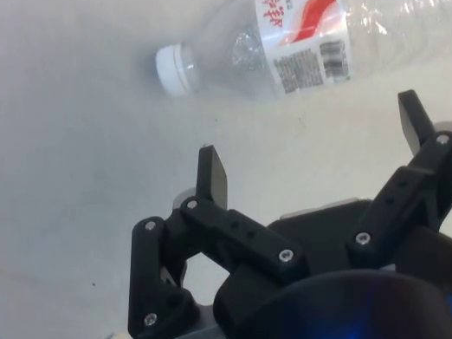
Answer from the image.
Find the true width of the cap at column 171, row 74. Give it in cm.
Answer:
1.7
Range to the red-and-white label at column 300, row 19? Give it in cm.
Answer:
30.0
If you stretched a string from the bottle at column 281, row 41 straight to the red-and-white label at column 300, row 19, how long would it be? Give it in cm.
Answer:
1.6
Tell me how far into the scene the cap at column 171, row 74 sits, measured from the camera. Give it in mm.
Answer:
336
